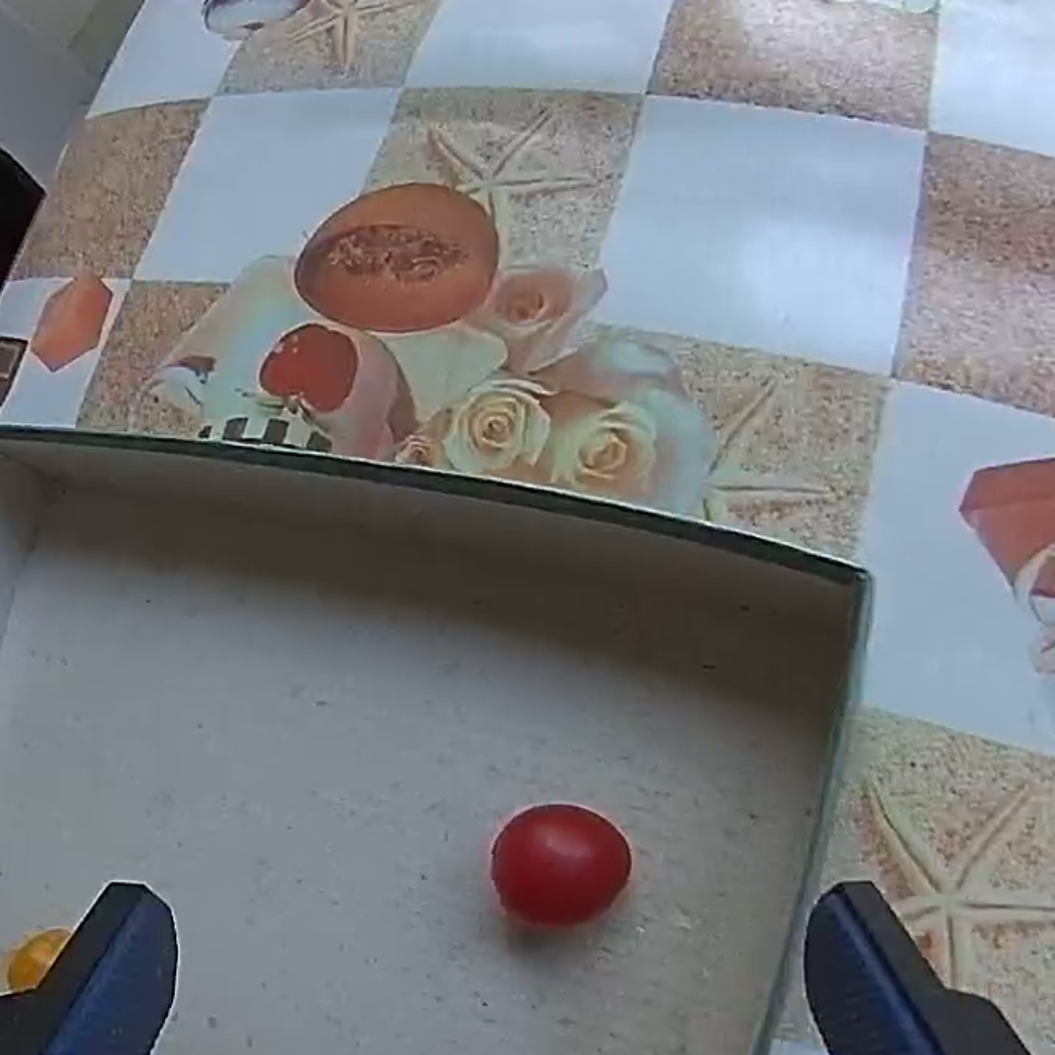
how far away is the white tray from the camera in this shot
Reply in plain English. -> Close to 21.4 centimetres.
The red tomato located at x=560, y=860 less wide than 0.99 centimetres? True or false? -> false
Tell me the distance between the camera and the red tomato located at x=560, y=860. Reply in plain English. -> Around 16.7 centimetres.
